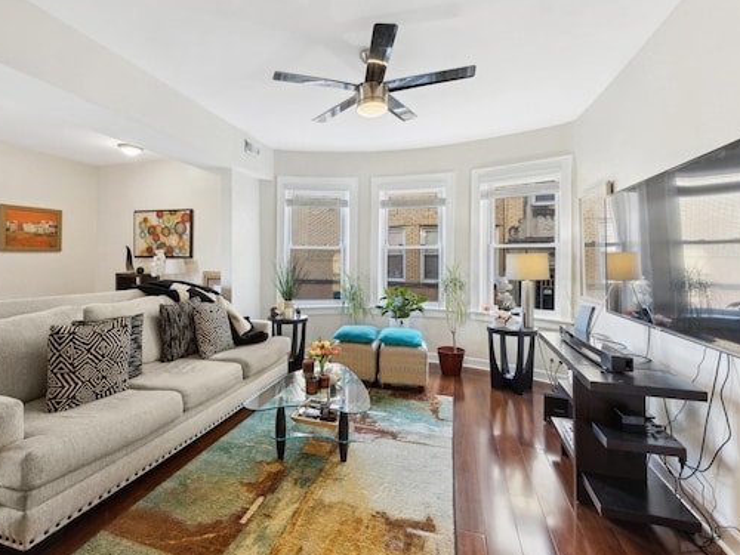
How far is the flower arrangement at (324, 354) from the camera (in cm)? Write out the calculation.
Endpoints: (322, 339), (322, 373)
Real span ≈ 22.3 cm
Apparent span = 373 − 339 = 34 px
Focal length ≈ 380 px
Depth = focal length × real span ÷ apparent span = 380 × 22.3 ÷ 34 = 249.2 cm
